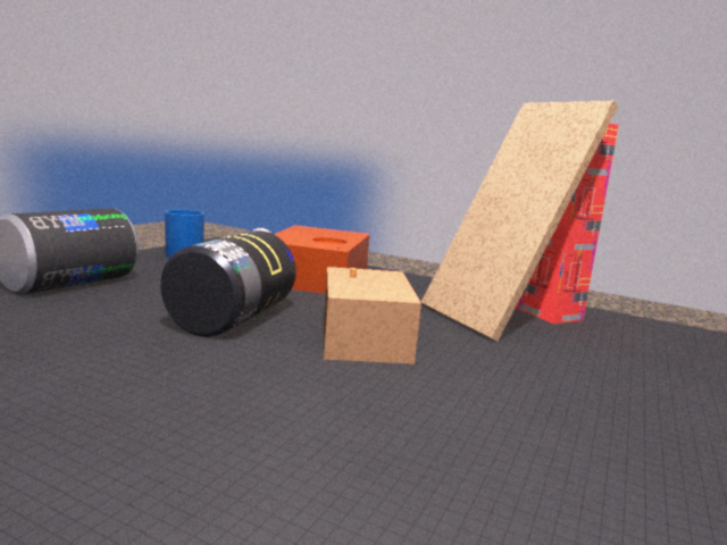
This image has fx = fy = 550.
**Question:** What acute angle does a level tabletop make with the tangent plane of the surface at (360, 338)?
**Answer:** Approximately 90 deg.

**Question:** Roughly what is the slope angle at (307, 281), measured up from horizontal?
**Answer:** Approximately 90 deg.

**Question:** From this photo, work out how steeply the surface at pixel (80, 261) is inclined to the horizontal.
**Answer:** Approximately 81 deg.

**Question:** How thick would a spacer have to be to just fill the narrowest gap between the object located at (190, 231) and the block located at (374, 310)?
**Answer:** Approximately 0.265m.

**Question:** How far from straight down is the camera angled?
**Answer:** Approximately 77 deg.

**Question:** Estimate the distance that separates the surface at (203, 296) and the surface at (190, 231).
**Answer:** Approximately 0.284m.

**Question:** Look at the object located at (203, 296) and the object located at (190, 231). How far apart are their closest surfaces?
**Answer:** Approximately 0.176m.

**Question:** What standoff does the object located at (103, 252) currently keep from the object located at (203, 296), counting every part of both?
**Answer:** Approximately 0.104m.

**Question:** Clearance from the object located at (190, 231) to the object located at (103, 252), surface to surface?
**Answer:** Approximately 0.096m.

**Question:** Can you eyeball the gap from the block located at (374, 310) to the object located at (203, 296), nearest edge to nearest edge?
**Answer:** Approximately 0.033m.

